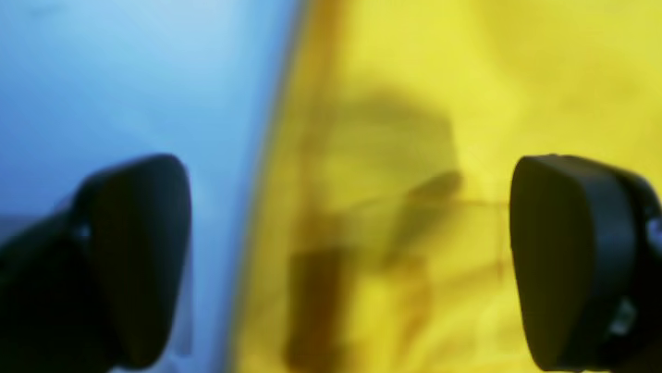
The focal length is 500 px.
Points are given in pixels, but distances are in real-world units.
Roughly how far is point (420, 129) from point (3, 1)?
92mm

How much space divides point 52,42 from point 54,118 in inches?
0.61

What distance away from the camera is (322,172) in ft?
0.388

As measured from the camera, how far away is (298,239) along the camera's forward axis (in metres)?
0.118

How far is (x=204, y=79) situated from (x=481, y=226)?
0.246 feet

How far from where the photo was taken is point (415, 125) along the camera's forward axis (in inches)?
4.84

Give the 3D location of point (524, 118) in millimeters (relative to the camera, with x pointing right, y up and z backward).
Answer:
(51, 18, -131)

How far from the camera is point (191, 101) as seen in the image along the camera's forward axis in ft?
0.369

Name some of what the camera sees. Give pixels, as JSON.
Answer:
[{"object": "t-shirt", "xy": [608, 66]}]

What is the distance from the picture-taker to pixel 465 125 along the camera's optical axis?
0.126 metres

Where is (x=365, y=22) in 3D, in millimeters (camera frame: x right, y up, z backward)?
(8, 37, -117)

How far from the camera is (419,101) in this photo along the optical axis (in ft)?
0.403

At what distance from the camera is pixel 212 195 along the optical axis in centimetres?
11.5

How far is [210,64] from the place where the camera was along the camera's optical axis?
0.369ft

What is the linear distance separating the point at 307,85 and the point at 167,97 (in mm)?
30
